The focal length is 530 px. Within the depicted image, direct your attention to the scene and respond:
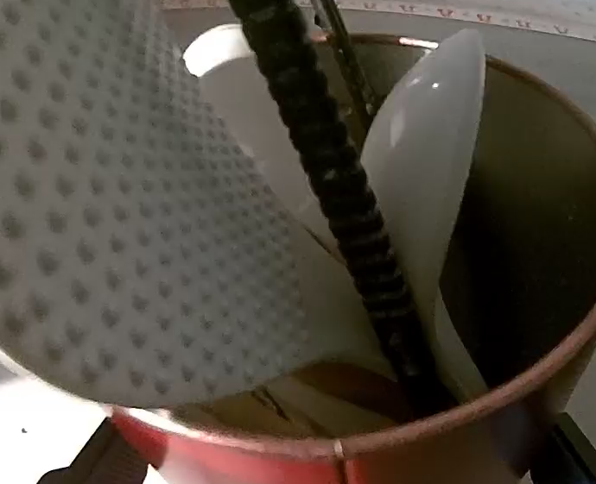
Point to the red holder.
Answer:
(395, 435)

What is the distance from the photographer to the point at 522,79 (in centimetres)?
10.5

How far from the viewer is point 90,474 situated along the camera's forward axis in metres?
0.089

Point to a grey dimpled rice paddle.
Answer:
[48,141]

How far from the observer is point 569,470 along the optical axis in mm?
89

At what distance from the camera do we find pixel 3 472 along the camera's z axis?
0.632ft

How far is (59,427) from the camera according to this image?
0.207 meters

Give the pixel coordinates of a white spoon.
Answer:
(429, 141)

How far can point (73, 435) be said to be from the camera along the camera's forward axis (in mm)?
204

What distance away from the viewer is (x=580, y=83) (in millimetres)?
323

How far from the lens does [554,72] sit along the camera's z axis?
327 millimetres
